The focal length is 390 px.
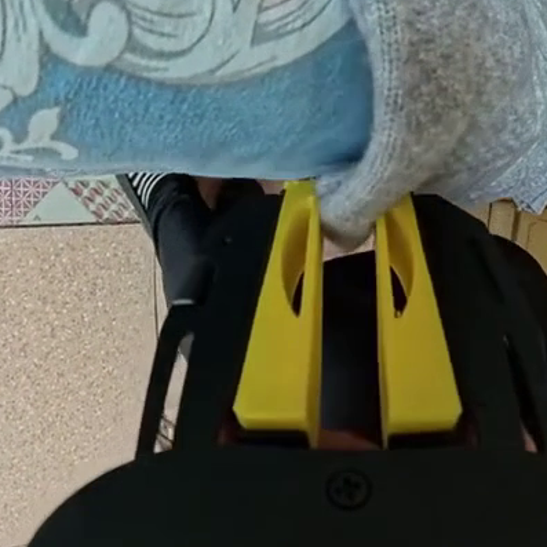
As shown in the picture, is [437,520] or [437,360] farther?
[437,360]

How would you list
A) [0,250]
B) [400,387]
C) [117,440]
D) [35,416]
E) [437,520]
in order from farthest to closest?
[117,440], [35,416], [0,250], [400,387], [437,520]

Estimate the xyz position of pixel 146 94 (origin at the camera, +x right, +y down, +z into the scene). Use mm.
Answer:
(-34, -44, 90)

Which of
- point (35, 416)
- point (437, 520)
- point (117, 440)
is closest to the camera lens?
point (437, 520)

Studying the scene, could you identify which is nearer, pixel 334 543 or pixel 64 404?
pixel 334 543

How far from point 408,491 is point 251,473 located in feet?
0.077

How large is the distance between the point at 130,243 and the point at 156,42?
69.6 cm

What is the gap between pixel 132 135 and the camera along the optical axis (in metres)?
0.106

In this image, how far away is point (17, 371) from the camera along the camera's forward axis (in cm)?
64.8

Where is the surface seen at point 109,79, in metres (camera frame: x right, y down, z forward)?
(-0.041, -0.044, 0.081)

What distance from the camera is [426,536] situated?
4.7 centimetres

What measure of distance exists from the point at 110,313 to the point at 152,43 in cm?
73.9

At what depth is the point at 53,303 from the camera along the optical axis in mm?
665

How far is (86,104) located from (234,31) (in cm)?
4.3

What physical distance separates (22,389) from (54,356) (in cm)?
9.5

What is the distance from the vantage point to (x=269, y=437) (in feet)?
0.229

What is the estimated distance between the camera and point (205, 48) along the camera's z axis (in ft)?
0.283

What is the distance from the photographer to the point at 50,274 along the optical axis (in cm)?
64.8

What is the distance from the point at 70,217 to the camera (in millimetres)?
642

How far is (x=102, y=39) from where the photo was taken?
7.2cm

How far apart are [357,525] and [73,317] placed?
75.8 cm

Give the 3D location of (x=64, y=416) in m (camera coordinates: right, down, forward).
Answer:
(-0.434, 0.304, 0.731)

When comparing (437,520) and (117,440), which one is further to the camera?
(117,440)
